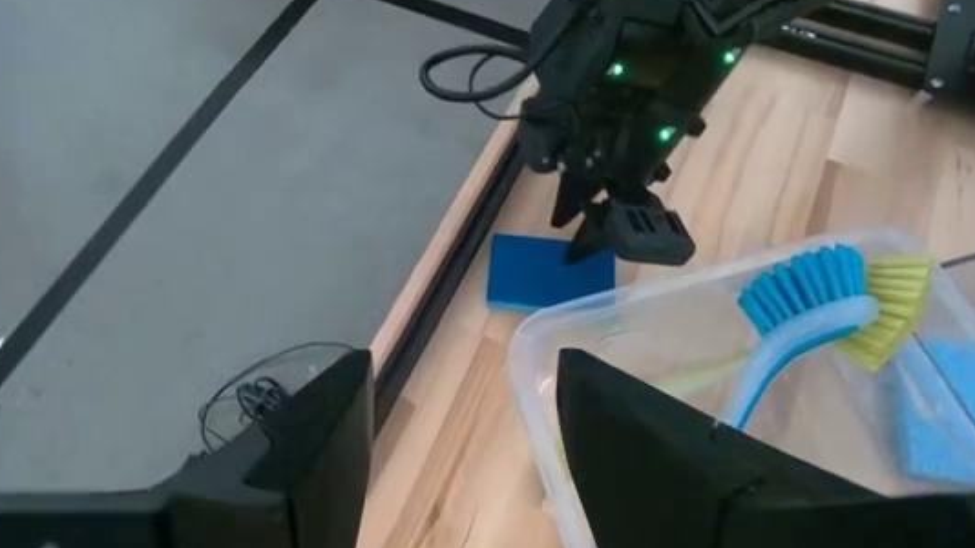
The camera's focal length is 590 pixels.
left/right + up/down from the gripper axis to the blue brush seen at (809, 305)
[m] It's 0.206 m right and 0.069 m down in the gripper's frame.
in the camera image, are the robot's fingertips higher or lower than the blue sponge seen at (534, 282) In the camera image, the robot's fingertips appear lower than the blue sponge seen at (534, 282).
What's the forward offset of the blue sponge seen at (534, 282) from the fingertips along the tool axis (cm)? About 36.8 cm, forward only.
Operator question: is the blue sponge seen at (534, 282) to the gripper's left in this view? No.
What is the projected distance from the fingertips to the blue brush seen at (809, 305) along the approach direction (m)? Approximately 0.203 m.
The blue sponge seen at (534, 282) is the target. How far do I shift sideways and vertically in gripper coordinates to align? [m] Move 0.087 m right and 0.117 m down.
